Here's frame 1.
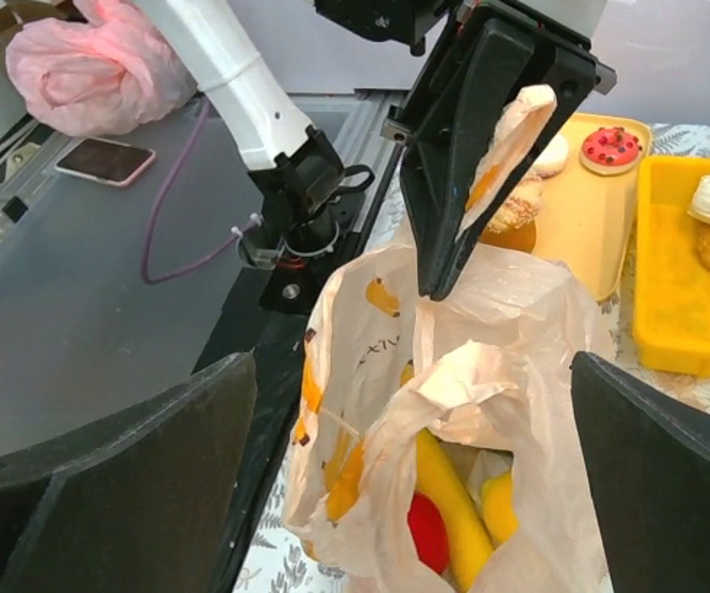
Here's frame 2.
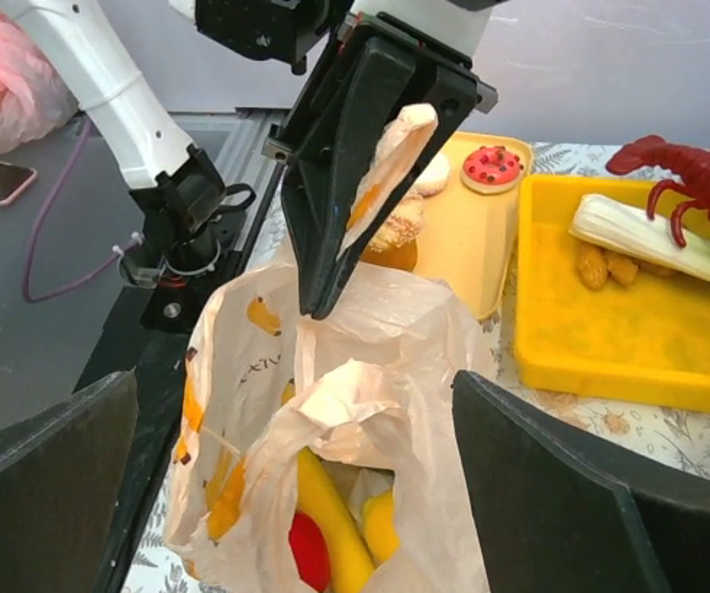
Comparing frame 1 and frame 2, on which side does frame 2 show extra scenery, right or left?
Right.
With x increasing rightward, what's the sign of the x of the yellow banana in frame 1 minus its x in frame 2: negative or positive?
Positive.
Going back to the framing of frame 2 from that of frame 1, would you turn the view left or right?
Right.
